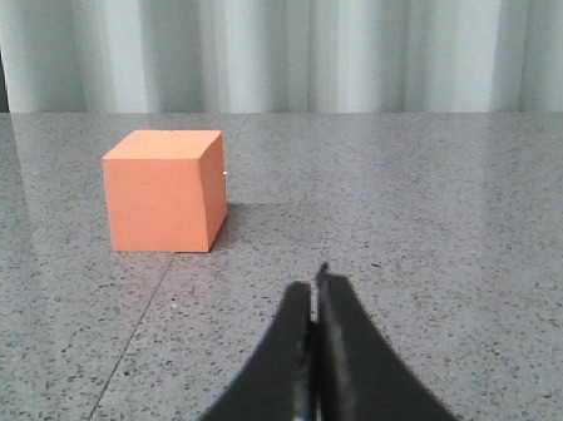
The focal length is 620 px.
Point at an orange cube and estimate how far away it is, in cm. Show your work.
Position in the image: (164, 176)
Edge pixels: (105, 191), (225, 191)
Apparent span = 225 − 105 = 120 px
Actual span ≈ 7.8 cm
Depth = focal length × actual span / apparent span = 620 × 7.8 / 120 = 40.3 cm
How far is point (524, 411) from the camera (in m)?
0.250
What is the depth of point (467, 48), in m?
0.692
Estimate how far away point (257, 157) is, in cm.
55.8
